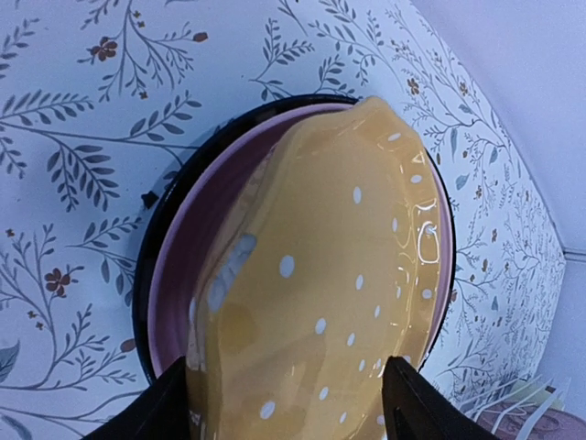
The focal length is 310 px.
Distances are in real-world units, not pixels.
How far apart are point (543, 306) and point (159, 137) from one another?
756 millimetres

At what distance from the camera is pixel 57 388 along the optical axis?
4.45 inches

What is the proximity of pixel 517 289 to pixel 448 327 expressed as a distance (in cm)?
22.2

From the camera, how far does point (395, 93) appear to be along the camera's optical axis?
0.710 ft

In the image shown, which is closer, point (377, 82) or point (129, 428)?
point (129, 428)

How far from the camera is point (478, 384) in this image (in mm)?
347

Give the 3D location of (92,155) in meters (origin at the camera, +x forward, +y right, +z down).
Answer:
(0.122, -0.091, -0.028)

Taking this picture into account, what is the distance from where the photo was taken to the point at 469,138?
0.277m

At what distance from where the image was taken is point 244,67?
157 mm

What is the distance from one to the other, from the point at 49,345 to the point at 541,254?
2.237 ft

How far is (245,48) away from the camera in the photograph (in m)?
0.156

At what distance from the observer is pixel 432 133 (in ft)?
0.795

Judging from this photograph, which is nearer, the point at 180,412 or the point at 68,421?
the point at 180,412

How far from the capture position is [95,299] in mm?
126

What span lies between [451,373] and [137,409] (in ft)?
1.154

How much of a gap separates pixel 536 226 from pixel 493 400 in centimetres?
31.4

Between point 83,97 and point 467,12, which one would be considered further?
point 467,12

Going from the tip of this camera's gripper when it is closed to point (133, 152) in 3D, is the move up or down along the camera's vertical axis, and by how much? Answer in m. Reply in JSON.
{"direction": "up", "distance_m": 0.081}

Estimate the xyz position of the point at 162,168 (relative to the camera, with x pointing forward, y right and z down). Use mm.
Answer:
(140, -61, -23)

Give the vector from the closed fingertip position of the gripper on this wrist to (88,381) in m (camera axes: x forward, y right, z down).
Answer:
(0.029, -0.105, 0.034)

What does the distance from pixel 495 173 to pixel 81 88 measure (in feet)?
1.294

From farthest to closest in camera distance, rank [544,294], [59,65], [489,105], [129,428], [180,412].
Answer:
[544,294] > [489,105] > [59,65] > [180,412] > [129,428]

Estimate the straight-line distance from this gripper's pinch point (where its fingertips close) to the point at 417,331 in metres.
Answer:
0.131

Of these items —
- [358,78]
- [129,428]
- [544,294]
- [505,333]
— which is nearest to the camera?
[129,428]

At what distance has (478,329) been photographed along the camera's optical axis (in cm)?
31.8

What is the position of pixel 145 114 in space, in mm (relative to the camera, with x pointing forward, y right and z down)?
(133, -70, -49)

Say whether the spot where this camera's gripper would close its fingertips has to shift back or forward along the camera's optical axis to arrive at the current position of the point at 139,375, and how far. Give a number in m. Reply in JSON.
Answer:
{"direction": "forward", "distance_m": 0.043}
